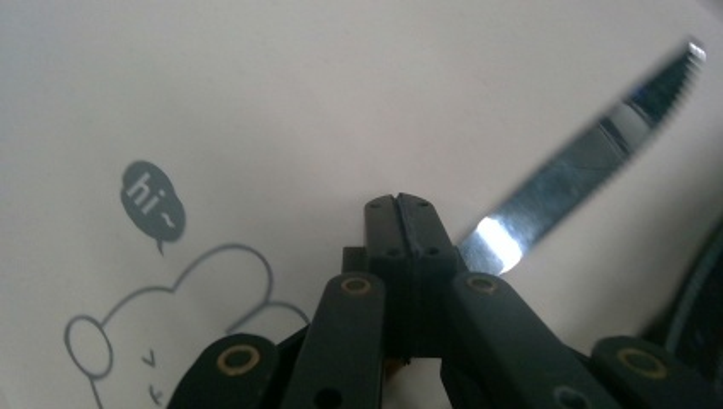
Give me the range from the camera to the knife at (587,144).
11.2 cm or so.
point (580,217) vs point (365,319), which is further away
Point (580,217) sits farther back.
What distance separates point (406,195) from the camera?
Roughly 11.6 cm from the viewpoint.
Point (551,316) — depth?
10.7 cm.
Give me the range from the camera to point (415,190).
Maybe 11.7 cm.
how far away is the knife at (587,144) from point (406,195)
Estimated: 5.7 cm.
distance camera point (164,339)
I'd say 11.9 cm.
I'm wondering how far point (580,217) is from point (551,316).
It comes to 3.0 cm.
